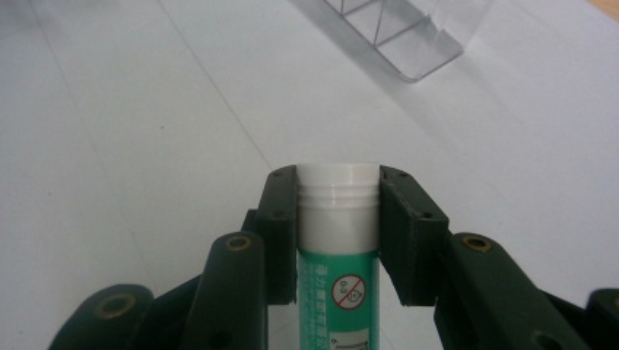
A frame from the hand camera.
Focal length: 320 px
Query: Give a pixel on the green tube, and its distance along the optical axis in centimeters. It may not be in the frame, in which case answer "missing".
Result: (339, 292), 8.8 cm
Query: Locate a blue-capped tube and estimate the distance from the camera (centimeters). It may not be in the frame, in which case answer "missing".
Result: missing
